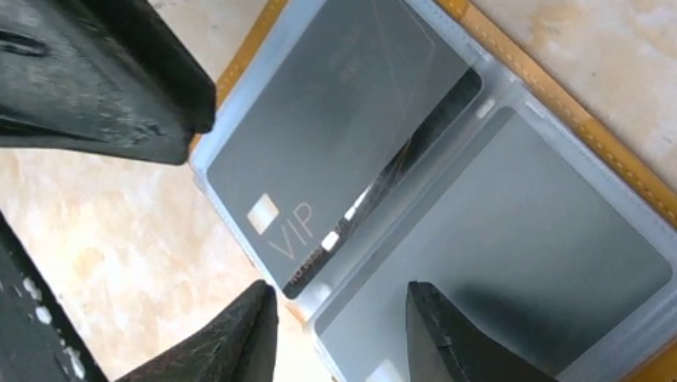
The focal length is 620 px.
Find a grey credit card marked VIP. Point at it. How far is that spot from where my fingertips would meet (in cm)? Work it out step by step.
Where the fingertips would meet: pixel (343, 292), depth ≈ 14.9 cm
Grey credit card marked VIP: pixel (370, 67), depth ≈ 17.2 cm
Forward = object depth - fingertip depth = 17.2 - 14.9 = 2.3 cm
Right of the fingertips ≈ 0.7 cm
Down from the fingertips ≈ -5.9 cm
Total distance = sqrt(forward^2 + right^2 + down^2) = sqrt(2.3^2 + 0.7^2 + (-5.9)^2) = 6.4 cm
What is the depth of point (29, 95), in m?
0.131
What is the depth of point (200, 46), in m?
0.223
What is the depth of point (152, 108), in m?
0.131
